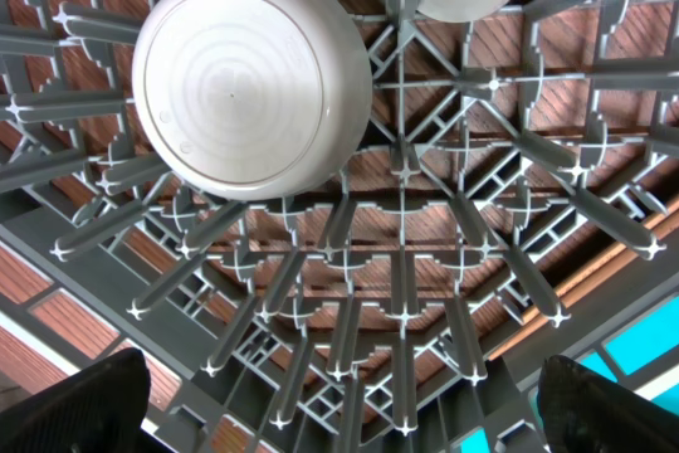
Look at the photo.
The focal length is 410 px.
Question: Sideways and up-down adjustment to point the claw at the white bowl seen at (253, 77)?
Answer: 3.9 centimetres left and 5.3 centimetres up.

